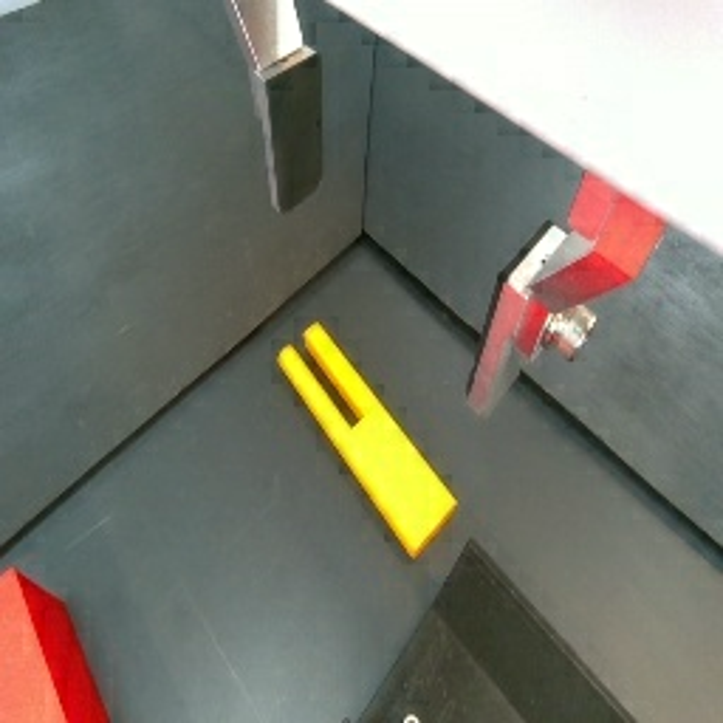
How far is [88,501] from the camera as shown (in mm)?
299

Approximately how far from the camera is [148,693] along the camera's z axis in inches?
9.72

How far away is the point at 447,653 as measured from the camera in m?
0.250

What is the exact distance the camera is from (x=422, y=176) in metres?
0.381

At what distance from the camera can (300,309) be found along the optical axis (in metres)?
0.378

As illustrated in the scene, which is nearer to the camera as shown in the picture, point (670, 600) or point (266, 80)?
point (266, 80)

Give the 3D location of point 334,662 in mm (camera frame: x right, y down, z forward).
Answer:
(-11, 129, 254)

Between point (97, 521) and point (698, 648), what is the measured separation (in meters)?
0.378

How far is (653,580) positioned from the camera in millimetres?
274

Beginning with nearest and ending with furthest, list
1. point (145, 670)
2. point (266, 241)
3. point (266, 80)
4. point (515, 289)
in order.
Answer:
point (515, 289) < point (266, 80) < point (145, 670) < point (266, 241)

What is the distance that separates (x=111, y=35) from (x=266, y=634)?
31.2 cm

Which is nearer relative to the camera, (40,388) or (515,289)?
(515,289)

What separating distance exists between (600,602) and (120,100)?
15.70 inches

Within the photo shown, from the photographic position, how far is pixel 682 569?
0.278 m

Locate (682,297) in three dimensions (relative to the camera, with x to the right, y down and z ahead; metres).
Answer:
(0.215, -0.033, 0.286)

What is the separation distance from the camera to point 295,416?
330 mm

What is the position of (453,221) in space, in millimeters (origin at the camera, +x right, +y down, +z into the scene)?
(83, -89, 365)

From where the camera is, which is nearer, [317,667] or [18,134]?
[317,667]

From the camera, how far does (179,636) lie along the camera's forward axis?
26.0 cm

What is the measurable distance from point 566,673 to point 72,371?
325mm

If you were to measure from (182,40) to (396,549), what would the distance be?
310mm

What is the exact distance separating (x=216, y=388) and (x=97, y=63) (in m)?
0.184

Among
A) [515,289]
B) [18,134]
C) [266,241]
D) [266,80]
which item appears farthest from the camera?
[266,241]
